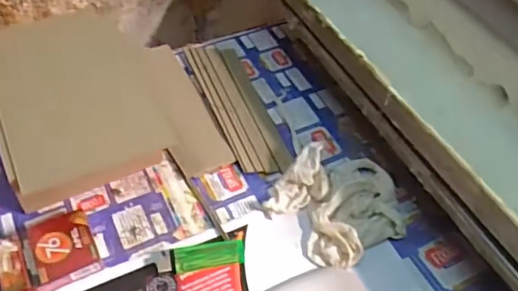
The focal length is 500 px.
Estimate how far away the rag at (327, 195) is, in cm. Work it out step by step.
Edge pixels: (305, 145), (401, 238)
Actual size ~ 13.4 cm
Apparent size = sqrt((401 - 305)**2 + (238 - 145)**2) = 134 px
Distance from the camera = focal length * actual size / apparent size = 500 * 13.4 / 134 = 50.0 cm
